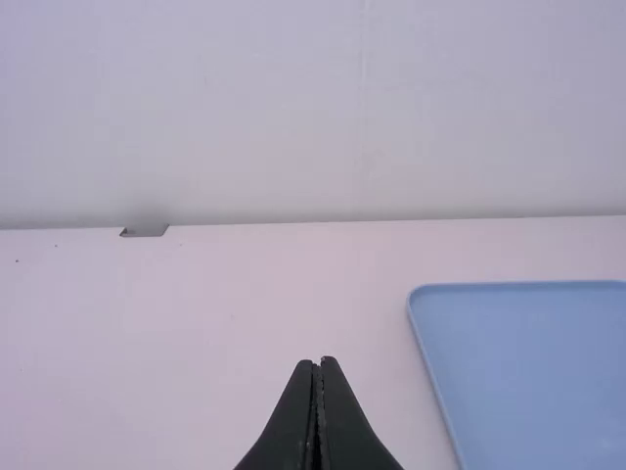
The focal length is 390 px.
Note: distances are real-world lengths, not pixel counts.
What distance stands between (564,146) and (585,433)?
41.3 centimetres

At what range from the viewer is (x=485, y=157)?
1.815ft

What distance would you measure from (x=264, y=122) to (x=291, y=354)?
31.9cm

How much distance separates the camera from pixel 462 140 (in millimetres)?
541

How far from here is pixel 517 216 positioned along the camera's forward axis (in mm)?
603

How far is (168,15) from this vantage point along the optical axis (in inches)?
18.15

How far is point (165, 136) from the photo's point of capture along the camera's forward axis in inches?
21.07

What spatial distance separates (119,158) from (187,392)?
37.7 cm

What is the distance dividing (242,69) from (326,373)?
0.488 meters

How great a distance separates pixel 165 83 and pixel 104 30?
89mm

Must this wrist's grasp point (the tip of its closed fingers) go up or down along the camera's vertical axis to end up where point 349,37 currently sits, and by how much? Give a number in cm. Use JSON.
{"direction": "up", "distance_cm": 28.6}

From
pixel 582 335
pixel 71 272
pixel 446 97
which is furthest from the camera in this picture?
pixel 446 97

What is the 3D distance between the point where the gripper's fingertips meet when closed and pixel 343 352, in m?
0.277

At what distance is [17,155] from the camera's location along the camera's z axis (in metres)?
0.547

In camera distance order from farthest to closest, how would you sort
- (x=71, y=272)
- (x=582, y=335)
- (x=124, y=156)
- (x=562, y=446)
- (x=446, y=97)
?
(x=124, y=156)
(x=446, y=97)
(x=71, y=272)
(x=582, y=335)
(x=562, y=446)

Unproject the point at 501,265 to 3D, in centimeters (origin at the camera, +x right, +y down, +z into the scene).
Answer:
(23.5, 3.3, 47.9)

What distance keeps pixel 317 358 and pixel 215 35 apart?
40.1 cm

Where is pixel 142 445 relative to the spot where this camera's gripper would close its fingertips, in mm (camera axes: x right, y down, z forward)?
(-129, 119, 189)

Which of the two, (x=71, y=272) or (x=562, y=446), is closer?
(x=562, y=446)

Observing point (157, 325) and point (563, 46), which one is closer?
point (157, 325)

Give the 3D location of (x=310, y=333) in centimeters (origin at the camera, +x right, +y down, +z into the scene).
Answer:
(-0.4, 9.3, 38.3)

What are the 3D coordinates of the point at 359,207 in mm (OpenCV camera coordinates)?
(70, -50, 592)

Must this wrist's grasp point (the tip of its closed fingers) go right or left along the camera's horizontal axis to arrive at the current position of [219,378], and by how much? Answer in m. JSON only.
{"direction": "left", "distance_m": 0.084}

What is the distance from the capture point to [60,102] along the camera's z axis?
51.1cm

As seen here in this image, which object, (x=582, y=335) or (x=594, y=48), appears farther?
(x=594, y=48)

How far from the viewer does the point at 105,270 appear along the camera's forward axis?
0.480m

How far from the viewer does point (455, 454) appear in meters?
0.275
